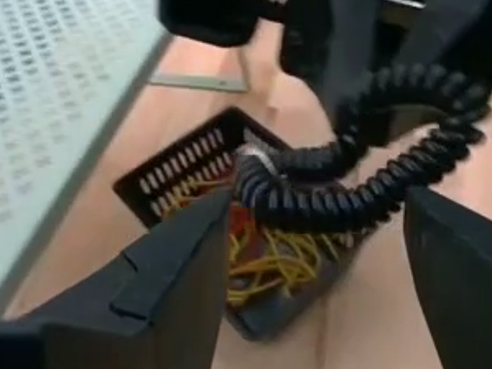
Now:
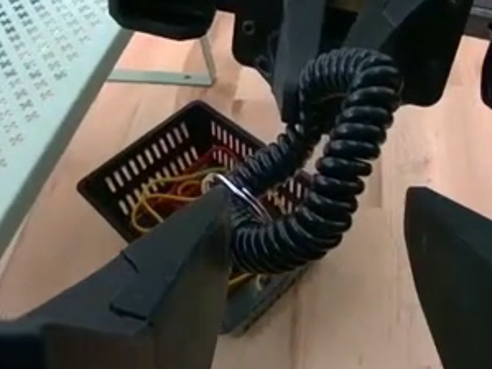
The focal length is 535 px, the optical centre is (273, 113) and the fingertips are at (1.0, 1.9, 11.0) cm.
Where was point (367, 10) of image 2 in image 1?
[418, 25]
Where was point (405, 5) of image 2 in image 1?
[455, 22]
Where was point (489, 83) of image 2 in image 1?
out of view
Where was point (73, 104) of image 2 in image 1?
[115, 106]
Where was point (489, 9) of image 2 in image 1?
out of view
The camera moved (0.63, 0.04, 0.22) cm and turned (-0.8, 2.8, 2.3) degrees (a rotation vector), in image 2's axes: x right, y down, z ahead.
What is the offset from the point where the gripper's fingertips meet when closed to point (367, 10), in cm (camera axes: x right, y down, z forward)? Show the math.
In image 1: (418, 25)
Lens distortion: small
Corrected for the turn = (418, 25) rotated by (0.8, -2.8, -2.3) degrees = (387, 13)
Parallax in x = 387 - 367 = 20 px
Pixels from centre = 387 - 273 = 114 px
Depth = (focal length * move right - pixels from centre * move ahead) / parallax = (535 * 0.63 - 114 * 0.22) / 20 = (337.05 - 25.08) / 20 = 311.97 / 20 = 15.6 cm
Right of the camera = (x - centre x) * depth / focal length = (367 - 273) * 15.6 / 535 = 2.7 cm
Down from the camera = (y - centre y) * depth / focal length = (10 - 113) * 15.6 / 535 = -3.0 cm
Offset = (right, down, depth) - fingertips = (2.7, -3.0, 15.6) - (1.0, 1.9, 11.0) = (1.7, -4.9, 4.6) cm
Between the fingers? no
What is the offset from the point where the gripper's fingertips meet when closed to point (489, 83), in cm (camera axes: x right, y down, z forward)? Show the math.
In image 1: out of view, so can't triangulate
Depth by eye ~ 19.9 cm
Right of the camera = (x - centre x) * depth / focal length = (489 - 273) * 19.9 / 535 = 8.0 cm
Down from the camera = (y - centre y) * depth / focal length = (83 - 113) * 19.9 / 535 = -1.1 cm
Offset = (right, down, depth) - fingertips = (8.0, -1.1, 19.9) - (1.0, 1.9, 11.0) = (7.0, -3.0, 8.9) cm
Between the fingers? no
